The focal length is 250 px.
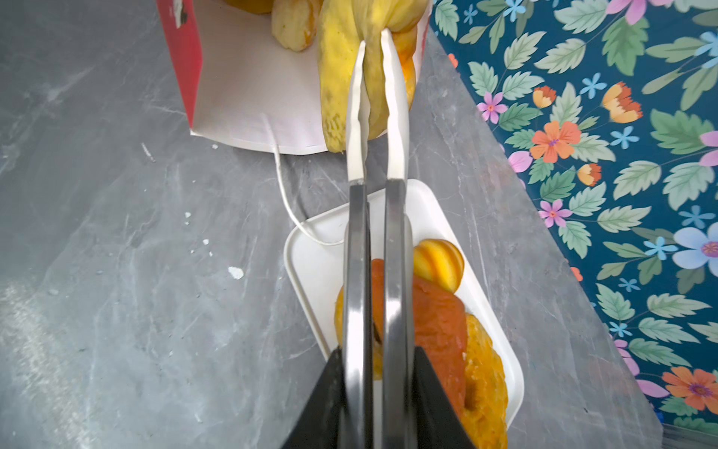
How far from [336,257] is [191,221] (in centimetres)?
13.6

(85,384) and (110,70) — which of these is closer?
(85,384)

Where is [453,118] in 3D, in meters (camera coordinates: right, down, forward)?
(0.141, -0.169, 0.464)

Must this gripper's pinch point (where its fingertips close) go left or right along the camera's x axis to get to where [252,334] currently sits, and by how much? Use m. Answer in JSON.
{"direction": "left", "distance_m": 0.105}

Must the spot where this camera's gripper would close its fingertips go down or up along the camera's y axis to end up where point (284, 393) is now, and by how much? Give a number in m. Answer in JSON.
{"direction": "down", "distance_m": 0.091}

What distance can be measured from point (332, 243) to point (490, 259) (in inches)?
10.13

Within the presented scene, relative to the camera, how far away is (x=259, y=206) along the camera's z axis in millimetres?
253

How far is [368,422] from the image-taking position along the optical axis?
2.91 inches

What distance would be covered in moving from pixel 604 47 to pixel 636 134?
138 mm

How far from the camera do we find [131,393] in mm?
174

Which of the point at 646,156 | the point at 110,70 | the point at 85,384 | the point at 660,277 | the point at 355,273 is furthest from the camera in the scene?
the point at 660,277

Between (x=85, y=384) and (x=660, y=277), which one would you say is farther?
(x=660, y=277)

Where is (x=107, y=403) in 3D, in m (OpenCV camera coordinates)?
(-0.178, 0.116, 0.168)

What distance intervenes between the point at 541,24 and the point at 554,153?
0.694 feet

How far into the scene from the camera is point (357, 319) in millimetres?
80

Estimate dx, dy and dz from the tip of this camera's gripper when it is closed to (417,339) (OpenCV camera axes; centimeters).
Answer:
(3.4, 4.0, 10.5)

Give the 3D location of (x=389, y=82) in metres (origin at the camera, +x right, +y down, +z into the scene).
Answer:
(0.006, -0.053, 0.107)

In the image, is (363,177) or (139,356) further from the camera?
(139,356)

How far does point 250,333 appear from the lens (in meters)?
0.217

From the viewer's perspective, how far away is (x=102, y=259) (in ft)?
0.616

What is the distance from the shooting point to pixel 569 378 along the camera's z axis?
0.401 m

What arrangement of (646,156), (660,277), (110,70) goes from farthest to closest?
(660,277) → (646,156) → (110,70)

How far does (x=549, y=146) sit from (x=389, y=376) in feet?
1.827

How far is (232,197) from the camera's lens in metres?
0.244

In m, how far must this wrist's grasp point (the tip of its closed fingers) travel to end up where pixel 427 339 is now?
0.122

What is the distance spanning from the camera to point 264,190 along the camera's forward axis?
260 millimetres

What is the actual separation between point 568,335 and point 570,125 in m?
0.346
